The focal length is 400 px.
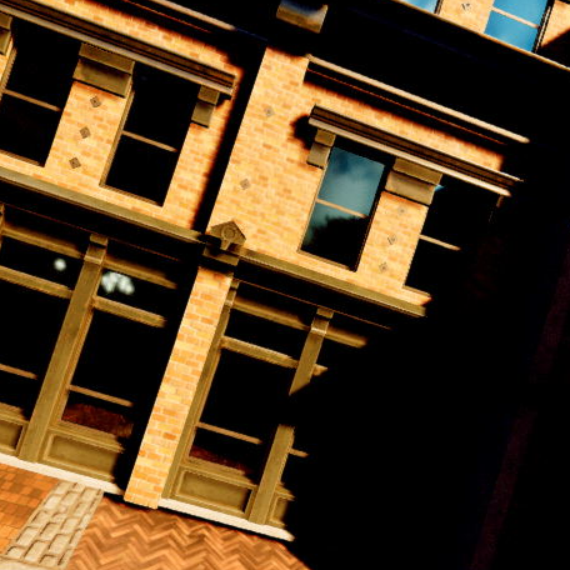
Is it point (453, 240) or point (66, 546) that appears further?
point (453, 240)

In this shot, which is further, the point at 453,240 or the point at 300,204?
the point at 453,240

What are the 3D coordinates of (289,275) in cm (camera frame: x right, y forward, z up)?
(5, 584, 15)

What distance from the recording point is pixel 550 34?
22.5 feet

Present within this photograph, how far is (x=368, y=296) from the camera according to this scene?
6.00 metres

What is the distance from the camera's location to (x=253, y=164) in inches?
232

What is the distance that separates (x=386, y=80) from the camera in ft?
21.3

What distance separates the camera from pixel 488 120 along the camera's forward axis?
22.3ft

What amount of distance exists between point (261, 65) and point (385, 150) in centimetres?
228

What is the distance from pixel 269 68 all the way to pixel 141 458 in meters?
6.03

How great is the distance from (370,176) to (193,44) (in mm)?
3446

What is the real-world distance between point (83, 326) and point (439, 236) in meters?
5.80

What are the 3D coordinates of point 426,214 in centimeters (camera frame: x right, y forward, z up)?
(232, 674, 118)

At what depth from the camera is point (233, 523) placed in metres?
6.05

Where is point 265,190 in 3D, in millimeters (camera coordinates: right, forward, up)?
(-302, 5937, 1426)

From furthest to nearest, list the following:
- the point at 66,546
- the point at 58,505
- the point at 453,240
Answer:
1. the point at 453,240
2. the point at 58,505
3. the point at 66,546

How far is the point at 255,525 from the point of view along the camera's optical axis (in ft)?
20.1

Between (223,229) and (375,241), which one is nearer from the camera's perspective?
(223,229)

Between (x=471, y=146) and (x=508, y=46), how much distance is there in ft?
4.69

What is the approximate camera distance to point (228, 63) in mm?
6026

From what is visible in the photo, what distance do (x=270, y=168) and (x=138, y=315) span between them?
9.70 ft

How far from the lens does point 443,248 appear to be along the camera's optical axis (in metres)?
6.81

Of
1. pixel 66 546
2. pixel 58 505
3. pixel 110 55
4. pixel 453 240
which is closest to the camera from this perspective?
pixel 66 546
